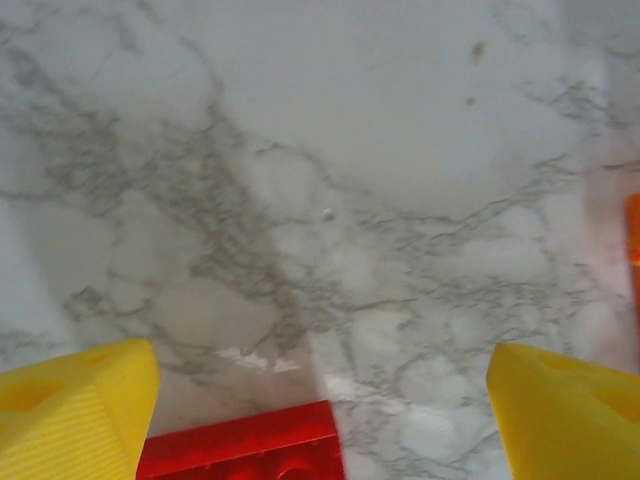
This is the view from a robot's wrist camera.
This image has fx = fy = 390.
1. From the camera's point of view, which is nearer: the surface at (133, 380) or the surface at (237, 298)?
the surface at (133, 380)
2. From the camera's point of view, which is nearer: the surface at (547, 367) or the surface at (302, 375)?
the surface at (547, 367)
3. Quick check: how far is the surface at (302, 375) from the surface at (547, 367) in cm?
roughly 8.2 centimetres
4. So how far away from us is the surface at (35, 311) in this picture in cm?
roughly 12.4 centimetres
5. Estimate depth: the surface at (388, 134). Report lengths in cm.
roughly 13.1 centimetres
6. From where this photo was taken, how far away is the surface at (133, 157) in cm?
roughly 12.2 centimetres
